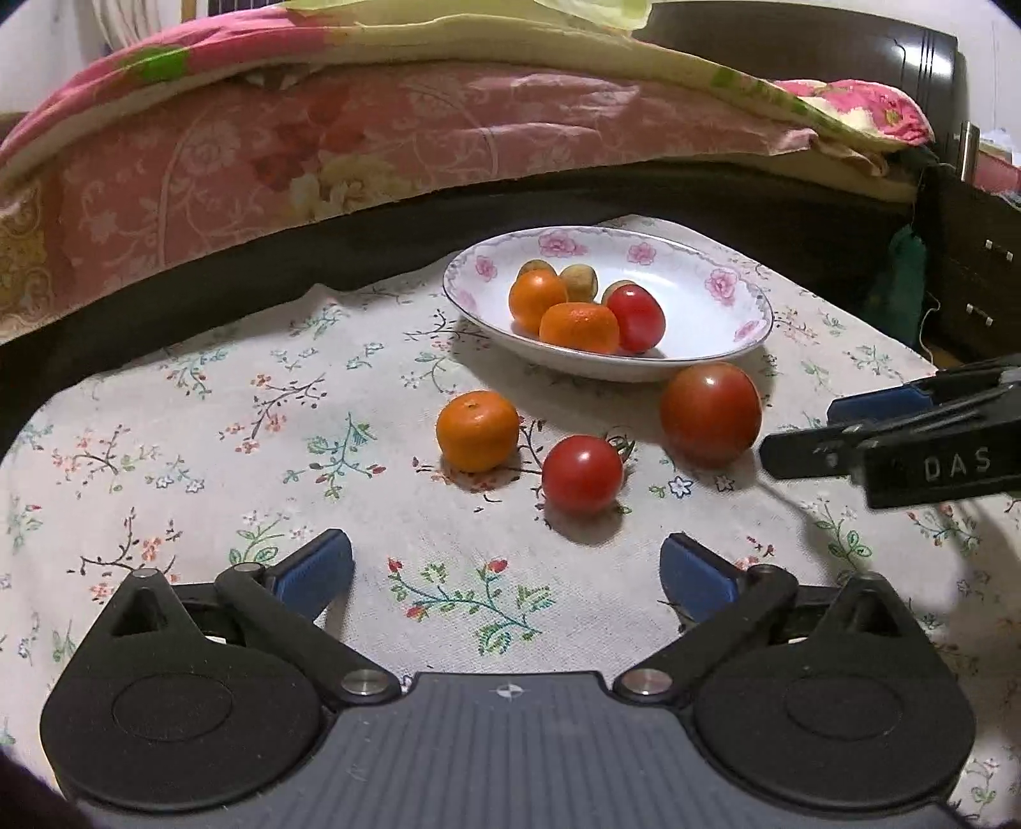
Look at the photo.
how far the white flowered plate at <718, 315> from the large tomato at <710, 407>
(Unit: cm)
12.5 centimetres.
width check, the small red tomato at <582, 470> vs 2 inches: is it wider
No.
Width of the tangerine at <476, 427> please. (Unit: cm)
3.1 centimetres.
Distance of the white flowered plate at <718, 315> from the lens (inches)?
10.4 inches.
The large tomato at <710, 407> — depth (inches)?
6.6 inches.
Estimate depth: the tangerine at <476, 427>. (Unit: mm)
172 millimetres.
